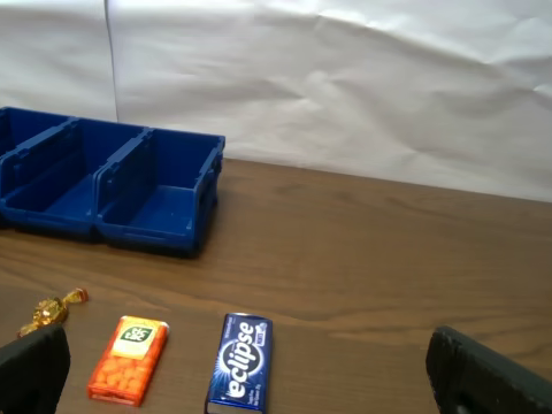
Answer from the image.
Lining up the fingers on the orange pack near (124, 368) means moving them 90 mm to the left and 145 mm down.
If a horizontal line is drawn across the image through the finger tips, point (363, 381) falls below it.
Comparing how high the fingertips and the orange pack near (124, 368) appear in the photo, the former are higher.
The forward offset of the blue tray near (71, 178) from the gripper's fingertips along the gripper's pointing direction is 362 mm.
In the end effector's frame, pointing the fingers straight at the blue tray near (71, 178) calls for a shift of 236 mm to the left and 117 mm down.
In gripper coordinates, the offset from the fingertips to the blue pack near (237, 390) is 11 mm to the left, 142 mm down and 84 mm forward.
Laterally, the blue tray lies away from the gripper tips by 236 mm to the left.
